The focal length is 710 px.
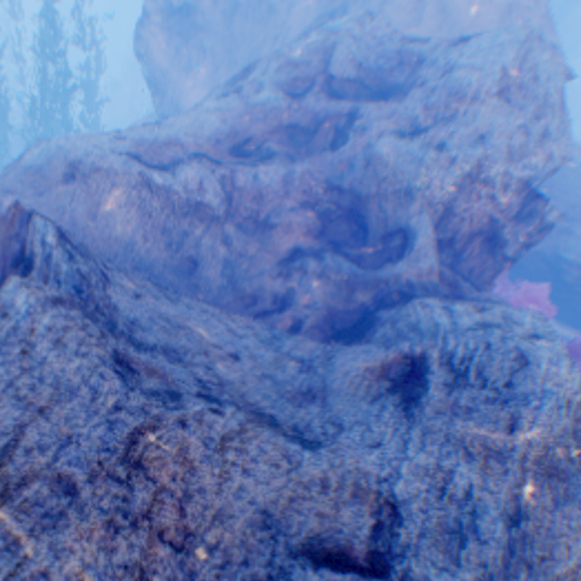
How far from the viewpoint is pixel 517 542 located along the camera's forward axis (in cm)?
434

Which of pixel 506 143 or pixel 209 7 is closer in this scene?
pixel 506 143

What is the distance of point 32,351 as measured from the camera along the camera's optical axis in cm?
427

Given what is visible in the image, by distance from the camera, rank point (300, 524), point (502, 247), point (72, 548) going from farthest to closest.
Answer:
point (502, 247), point (300, 524), point (72, 548)

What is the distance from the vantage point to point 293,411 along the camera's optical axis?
17.2 ft

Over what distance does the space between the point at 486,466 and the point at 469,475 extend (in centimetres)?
14

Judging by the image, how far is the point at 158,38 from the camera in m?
19.6

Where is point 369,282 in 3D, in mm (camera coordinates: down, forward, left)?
(-13, 8697, -829)

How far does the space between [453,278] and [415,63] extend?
4197 millimetres

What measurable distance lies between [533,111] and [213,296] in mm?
4740

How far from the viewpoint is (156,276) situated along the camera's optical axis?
8765 mm

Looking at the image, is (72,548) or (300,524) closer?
(72,548)

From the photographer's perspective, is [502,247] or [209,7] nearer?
[502,247]

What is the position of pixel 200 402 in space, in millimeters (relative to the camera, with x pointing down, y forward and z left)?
(744, 4655, 598)

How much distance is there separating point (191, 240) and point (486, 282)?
376cm

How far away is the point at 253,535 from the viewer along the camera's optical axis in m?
3.90

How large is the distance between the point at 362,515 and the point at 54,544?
182 centimetres

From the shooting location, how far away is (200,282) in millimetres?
8984

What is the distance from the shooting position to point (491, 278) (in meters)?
9.90

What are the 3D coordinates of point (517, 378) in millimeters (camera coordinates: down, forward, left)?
(644, 5196, -1487)

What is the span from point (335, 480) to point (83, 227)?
5842 mm

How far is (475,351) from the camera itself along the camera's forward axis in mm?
5541

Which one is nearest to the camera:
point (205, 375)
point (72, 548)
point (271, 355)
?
point (72, 548)
